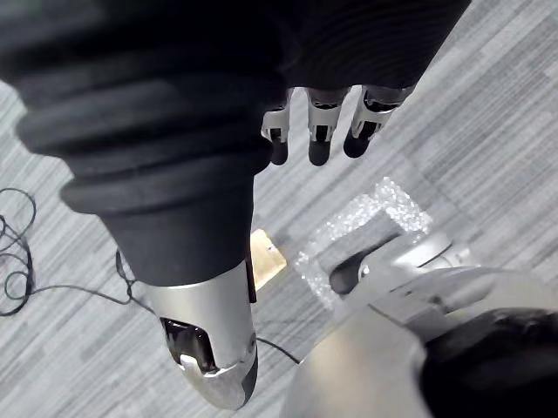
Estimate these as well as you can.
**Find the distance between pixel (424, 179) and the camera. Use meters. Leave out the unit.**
0.556

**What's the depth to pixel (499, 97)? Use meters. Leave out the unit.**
0.534

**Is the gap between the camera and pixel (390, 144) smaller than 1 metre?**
yes

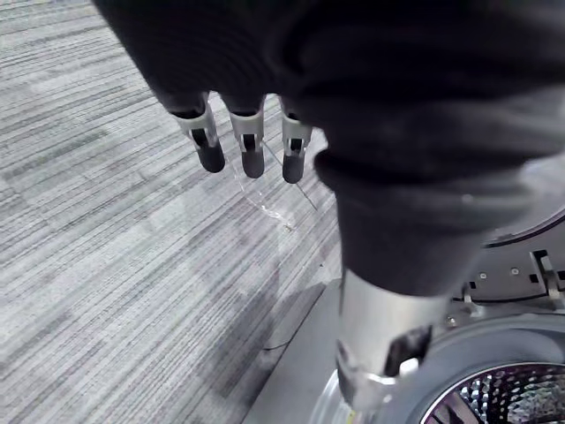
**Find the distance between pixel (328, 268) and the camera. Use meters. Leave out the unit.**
0.722

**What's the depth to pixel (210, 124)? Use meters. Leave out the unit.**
0.130

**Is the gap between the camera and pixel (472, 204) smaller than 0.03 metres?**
no

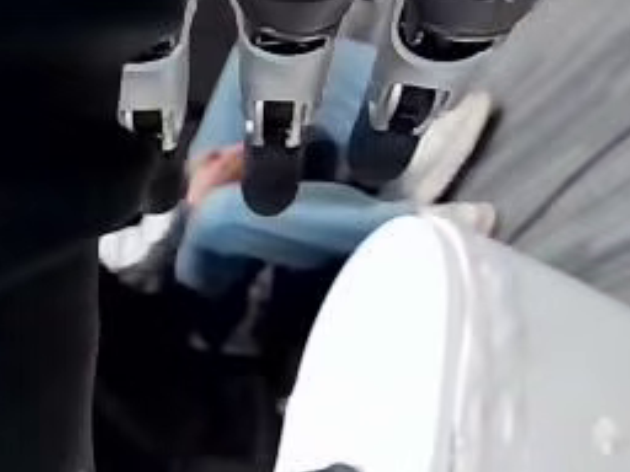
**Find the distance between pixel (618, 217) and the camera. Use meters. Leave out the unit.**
1.183

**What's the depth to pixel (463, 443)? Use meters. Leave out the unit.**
0.671

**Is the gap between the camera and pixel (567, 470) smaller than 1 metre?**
yes

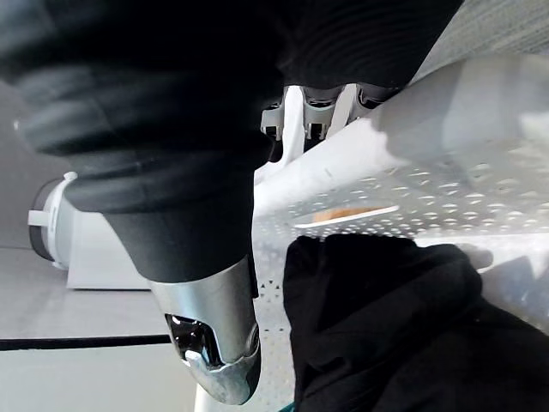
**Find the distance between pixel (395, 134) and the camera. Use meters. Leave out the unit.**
0.081

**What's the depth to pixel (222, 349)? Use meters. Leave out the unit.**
0.068

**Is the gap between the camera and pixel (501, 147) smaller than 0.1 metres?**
yes

